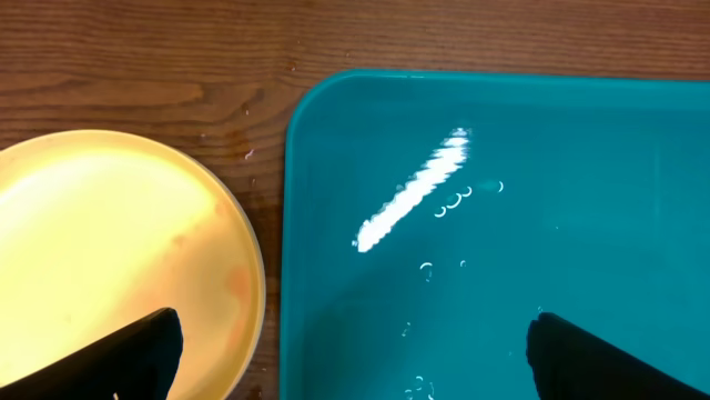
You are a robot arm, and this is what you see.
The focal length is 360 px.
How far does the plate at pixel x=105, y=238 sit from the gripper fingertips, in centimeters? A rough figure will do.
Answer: That's about 20 cm.
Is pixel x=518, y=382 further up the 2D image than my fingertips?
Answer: No.
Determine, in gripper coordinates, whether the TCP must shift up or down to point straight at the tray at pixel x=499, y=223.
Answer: Shift down.
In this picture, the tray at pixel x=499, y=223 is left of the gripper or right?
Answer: For the tray at pixel x=499, y=223, it's right.
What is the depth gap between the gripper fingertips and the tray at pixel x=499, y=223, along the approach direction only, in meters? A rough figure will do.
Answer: 0.14 m along the approach axis.
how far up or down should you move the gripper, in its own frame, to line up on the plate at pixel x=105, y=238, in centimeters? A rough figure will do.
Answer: The gripper should go 5 cm down.
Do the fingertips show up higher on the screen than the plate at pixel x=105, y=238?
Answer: No.
